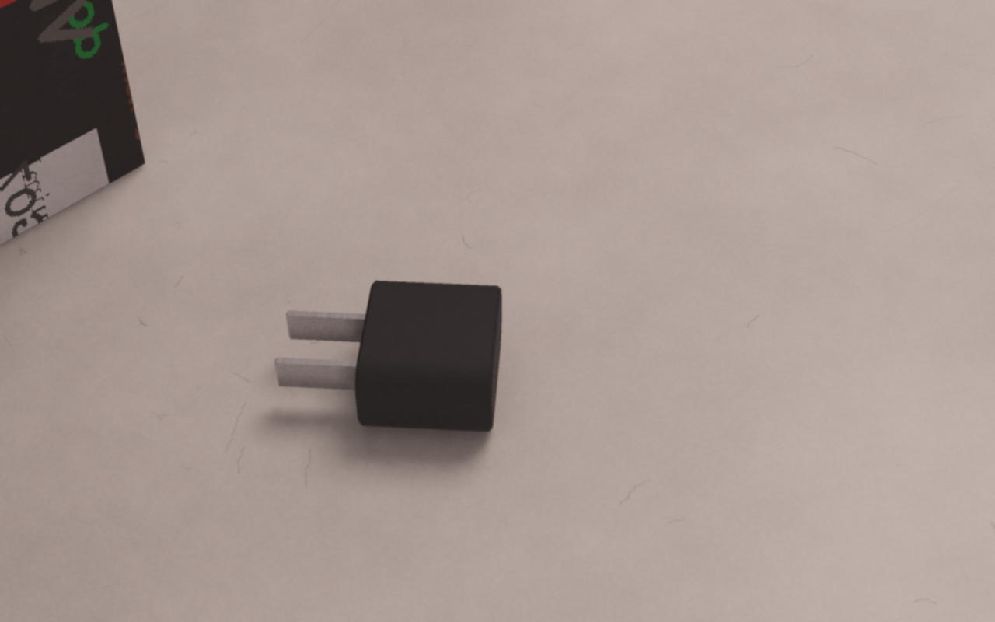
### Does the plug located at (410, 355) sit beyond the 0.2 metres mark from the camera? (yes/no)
Yes.

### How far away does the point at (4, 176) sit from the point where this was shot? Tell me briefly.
Depth: 0.317 metres.

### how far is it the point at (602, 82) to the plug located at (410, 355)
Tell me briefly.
Roughly 0.117 metres in a straight line.

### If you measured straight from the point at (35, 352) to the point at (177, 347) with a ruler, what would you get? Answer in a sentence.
I get 0.028 metres.

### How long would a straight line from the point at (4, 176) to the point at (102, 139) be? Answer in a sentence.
It comes to 0.024 metres.

